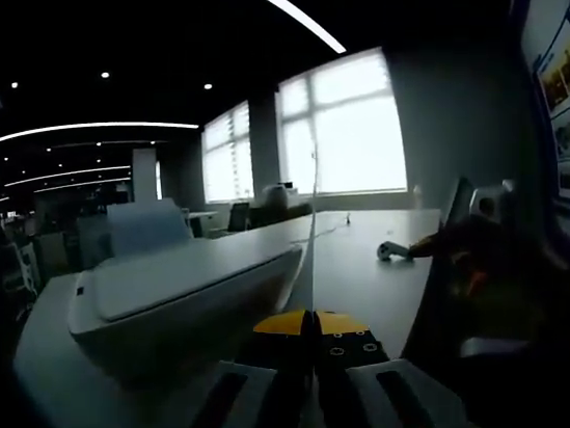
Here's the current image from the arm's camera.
Out of the printer located at (188, 291) and the spot at pixel (322, 253), the one further from the camera is the spot at pixel (322, 253).
From the viewpoint of this photo, the spot at pixel (126, 185) is 4.87 metres away.
In the depth comparison of the spot at pixel (479, 168) and the spot at pixel (394, 342), the closer one is the spot at pixel (394, 342).
In camera coordinates, the spot at pixel (328, 193) has a depth of 2.81 metres.
The camera sees the spot at pixel (356, 134) at a depth of 2.44 metres.
Judging by eye, the spot at pixel (269, 180) is 3.48 metres from the camera.
The segment joining the printer located at (188, 291) and the spot at pixel (126, 185) has a length of 6.36 metres.
